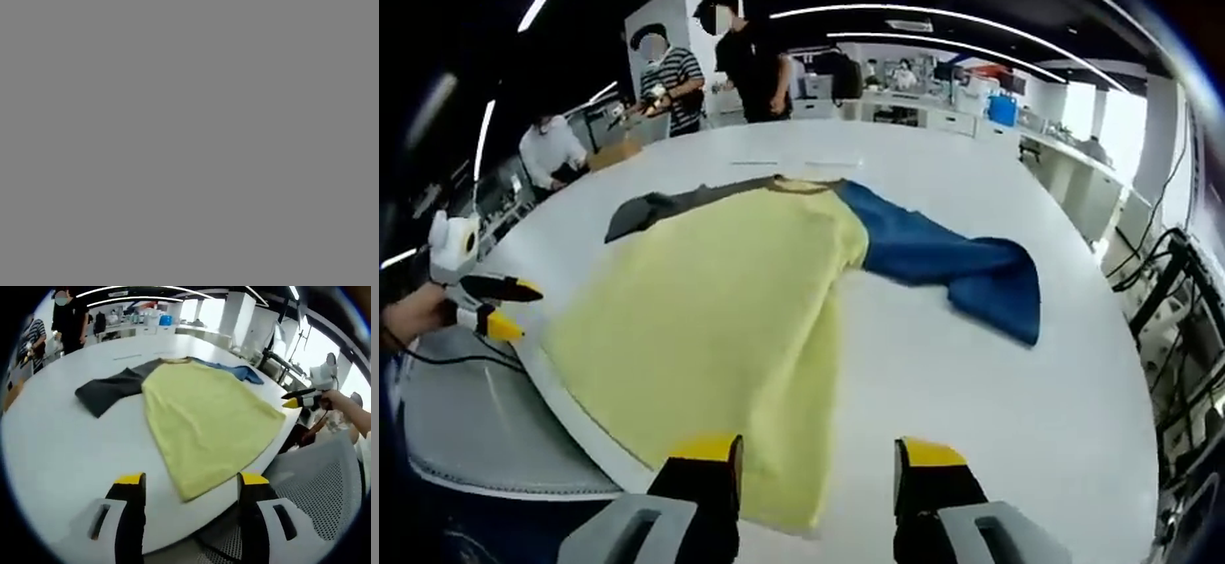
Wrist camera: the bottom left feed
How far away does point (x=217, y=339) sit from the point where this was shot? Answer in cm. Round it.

271

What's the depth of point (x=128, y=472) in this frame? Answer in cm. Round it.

14

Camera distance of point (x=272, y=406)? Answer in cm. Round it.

34

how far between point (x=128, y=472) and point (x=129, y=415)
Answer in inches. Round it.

4

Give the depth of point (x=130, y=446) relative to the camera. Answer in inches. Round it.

7

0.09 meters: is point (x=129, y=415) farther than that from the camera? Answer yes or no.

Yes.

